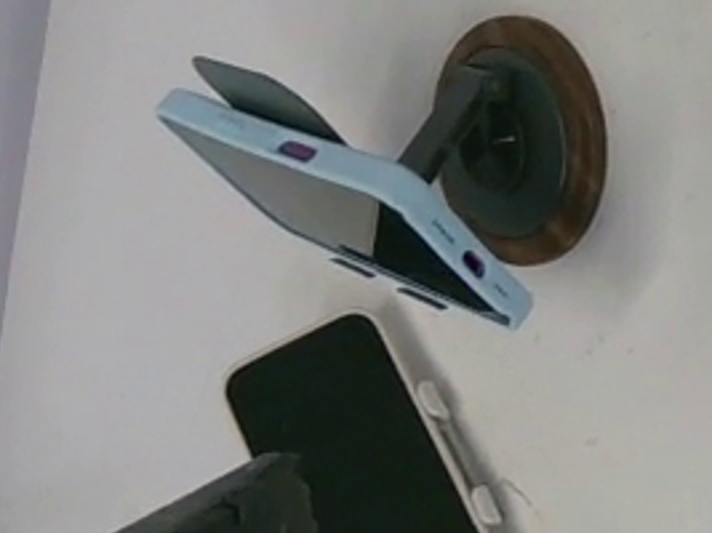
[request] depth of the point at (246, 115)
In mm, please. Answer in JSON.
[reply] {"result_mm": 388}
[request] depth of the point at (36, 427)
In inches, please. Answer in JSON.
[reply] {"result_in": 37}
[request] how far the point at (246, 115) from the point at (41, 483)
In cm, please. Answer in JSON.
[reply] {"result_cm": 65}
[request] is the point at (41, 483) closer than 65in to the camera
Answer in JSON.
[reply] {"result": true}
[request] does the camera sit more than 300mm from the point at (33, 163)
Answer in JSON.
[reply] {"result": true}
